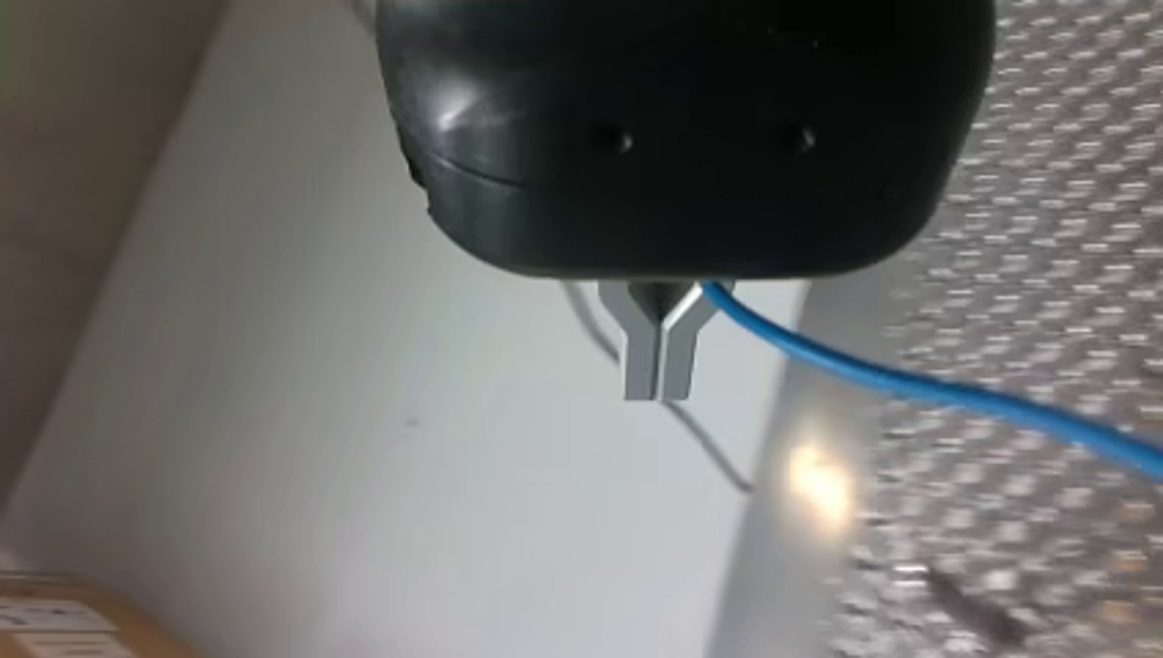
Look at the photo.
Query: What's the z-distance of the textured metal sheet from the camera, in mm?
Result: It's roughly 371 mm from the lens.
